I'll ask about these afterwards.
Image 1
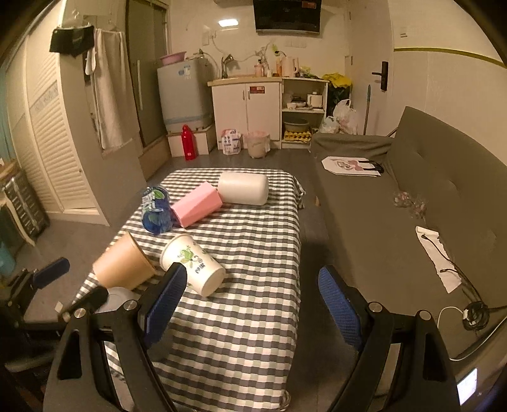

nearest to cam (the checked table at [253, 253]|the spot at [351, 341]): The spot at [351, 341]
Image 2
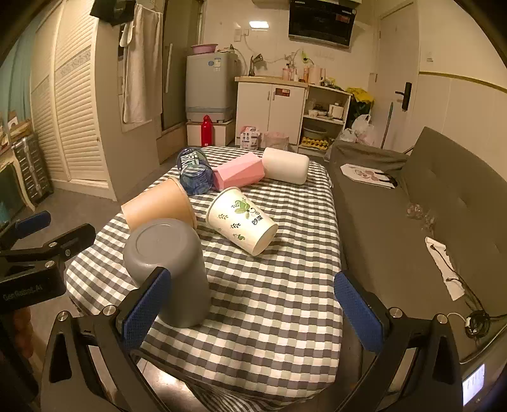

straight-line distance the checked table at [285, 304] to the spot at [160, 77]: 179 cm
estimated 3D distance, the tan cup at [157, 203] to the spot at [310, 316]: 23 cm
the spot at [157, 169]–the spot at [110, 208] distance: 62 cm
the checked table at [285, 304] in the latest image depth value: 21 cm
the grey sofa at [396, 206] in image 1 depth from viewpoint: 73 cm
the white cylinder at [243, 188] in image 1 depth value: 41 cm
